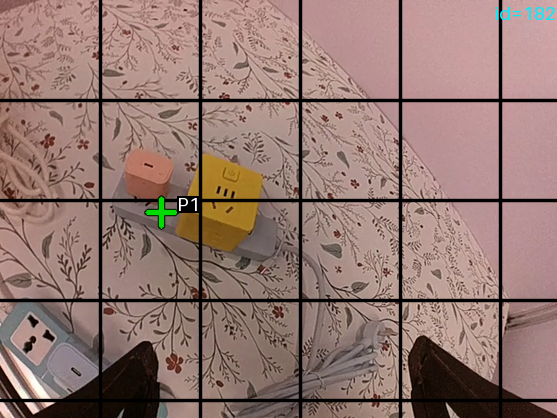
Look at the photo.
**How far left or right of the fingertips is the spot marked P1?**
left by 11.4cm

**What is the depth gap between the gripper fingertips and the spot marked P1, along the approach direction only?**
approx. 18.2cm

